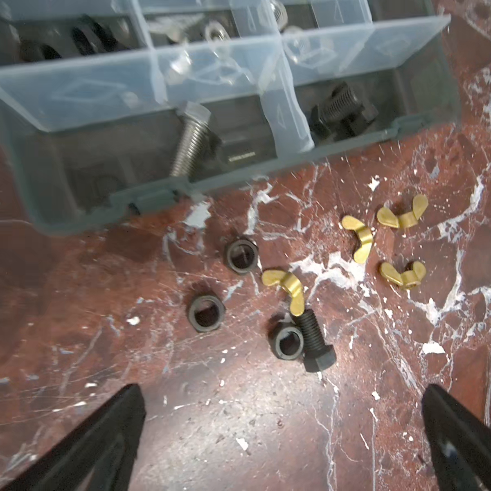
Determine whether the black screw at (318,352) must be displaced right or left in the image frame to align with the gripper.
A: right
B: left
B

To get to the black screw at (318,352), must the black nut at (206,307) move right or left in the picture?
A: right
B: left
A

In the camera view, which horizontal direction from the gripper is the silver screw at (195,115) in?
A: left
B: right
A

Assess: does a 7 centimeters forward motion of the gripper take the fingertips past the silver screw at (195,115)?
A: Yes
B: No
B

can you tell me if the black nut is down or up from the silver screw at (195,115) in the picture?
A: up
B: down
B

Image-space vertical direction of the black screw at (318,352) relative to the silver screw at (195,115): up or down?
A: down
B: up
A

